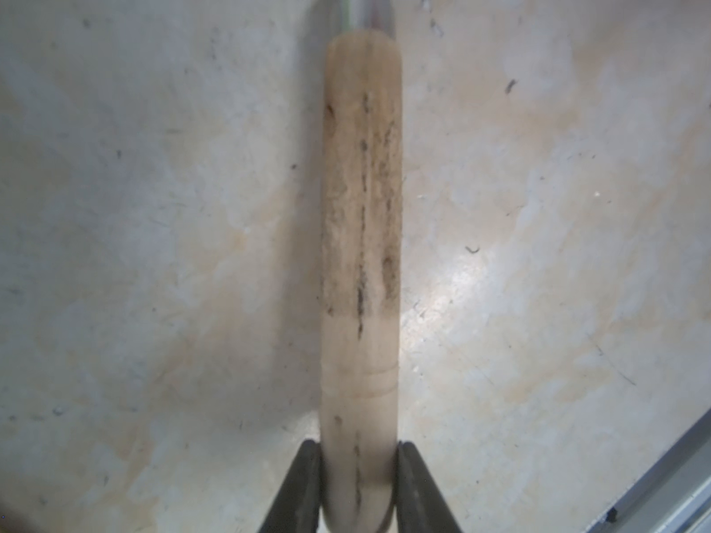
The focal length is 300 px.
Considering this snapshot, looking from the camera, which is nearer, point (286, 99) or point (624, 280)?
point (286, 99)

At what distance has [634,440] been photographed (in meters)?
0.14

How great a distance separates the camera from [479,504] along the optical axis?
0.12 meters

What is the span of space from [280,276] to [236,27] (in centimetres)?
6.7

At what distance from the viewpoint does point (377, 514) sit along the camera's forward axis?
7.8cm

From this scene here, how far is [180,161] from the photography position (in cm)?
8.7

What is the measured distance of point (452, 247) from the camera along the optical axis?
4.21 inches

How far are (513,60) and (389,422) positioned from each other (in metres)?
0.11

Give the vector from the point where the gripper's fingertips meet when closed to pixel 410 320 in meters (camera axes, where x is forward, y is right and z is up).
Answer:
(0.015, 0.022, 0.037)

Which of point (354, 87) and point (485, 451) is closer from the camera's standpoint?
point (354, 87)

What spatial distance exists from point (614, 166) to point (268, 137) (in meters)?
0.12

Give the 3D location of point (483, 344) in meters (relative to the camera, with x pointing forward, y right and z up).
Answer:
(0.115, 0.049, -0.029)

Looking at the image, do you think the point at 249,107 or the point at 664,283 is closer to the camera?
the point at 249,107

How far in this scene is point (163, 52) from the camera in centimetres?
8.3

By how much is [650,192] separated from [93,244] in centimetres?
19.4

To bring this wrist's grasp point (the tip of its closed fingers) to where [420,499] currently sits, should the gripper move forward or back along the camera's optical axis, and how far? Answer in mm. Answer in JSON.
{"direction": "back", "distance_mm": 26}

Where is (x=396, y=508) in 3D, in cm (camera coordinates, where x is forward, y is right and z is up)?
(8.3, 1.2, -6.5)

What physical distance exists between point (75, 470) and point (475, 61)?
17.8cm

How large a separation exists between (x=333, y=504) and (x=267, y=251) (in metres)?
0.07

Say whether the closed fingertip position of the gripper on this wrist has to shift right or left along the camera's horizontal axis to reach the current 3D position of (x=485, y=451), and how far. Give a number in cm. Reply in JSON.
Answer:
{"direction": "right", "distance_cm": 5.6}

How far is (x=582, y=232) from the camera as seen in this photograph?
11.6 centimetres

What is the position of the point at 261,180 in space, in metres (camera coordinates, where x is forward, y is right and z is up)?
(0.092, -0.029, 0.024)

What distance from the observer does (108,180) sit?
0.09 meters

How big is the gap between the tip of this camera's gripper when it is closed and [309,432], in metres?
0.02

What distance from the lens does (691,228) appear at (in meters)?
0.12
